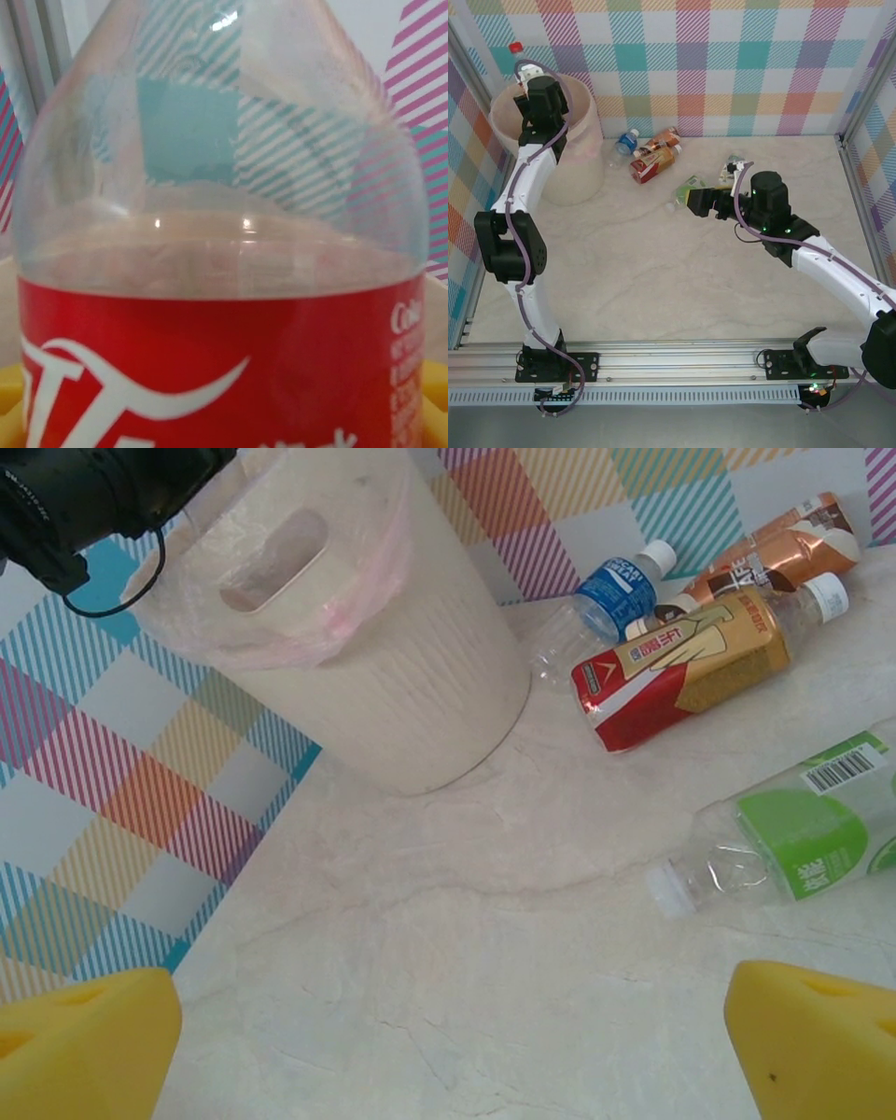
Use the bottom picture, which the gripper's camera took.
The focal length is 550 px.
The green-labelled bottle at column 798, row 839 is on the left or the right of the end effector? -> Right
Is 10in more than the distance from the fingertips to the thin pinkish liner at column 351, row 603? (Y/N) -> N
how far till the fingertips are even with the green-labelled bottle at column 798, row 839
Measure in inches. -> Approx. 6.5in
